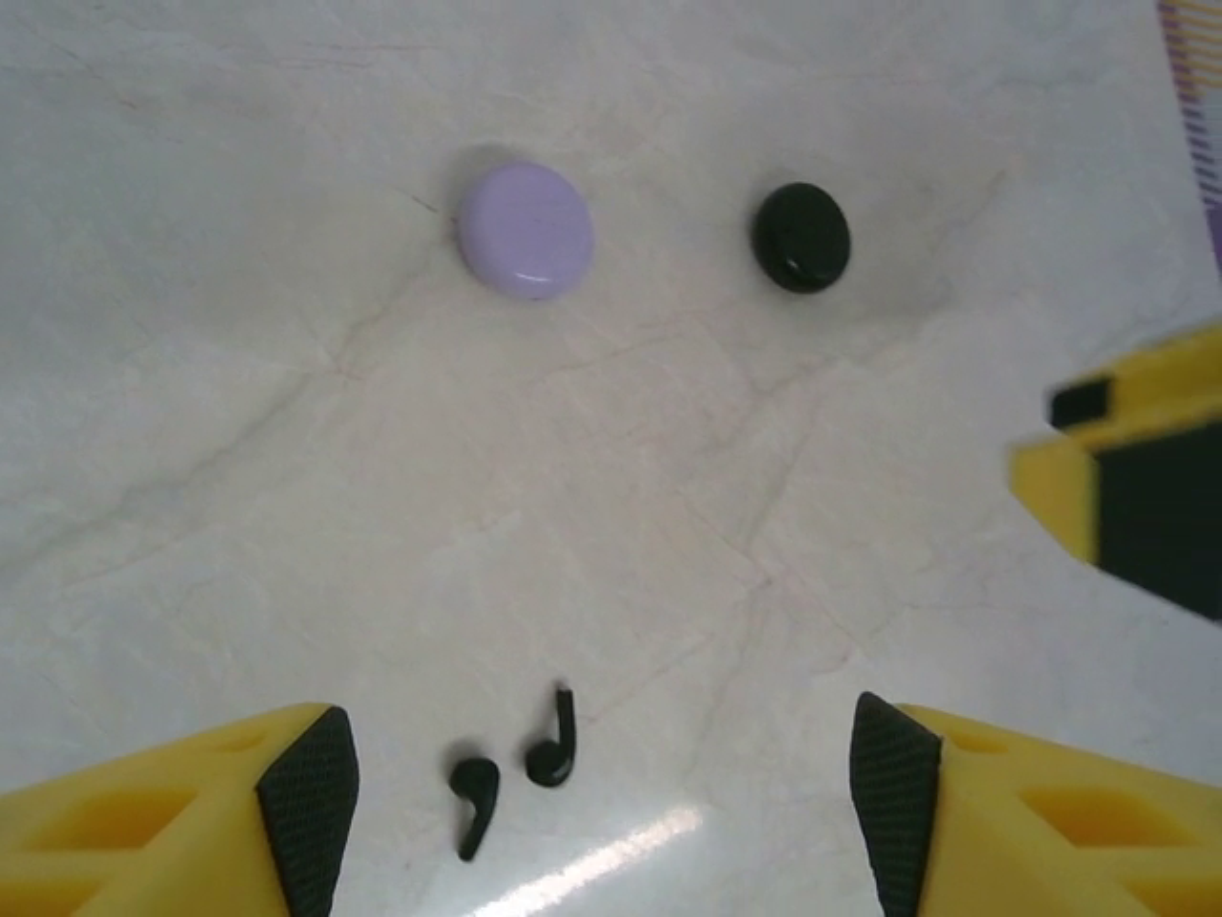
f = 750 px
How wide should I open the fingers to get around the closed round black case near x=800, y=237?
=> Around 48mm.
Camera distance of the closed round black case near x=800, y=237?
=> Around 325mm.
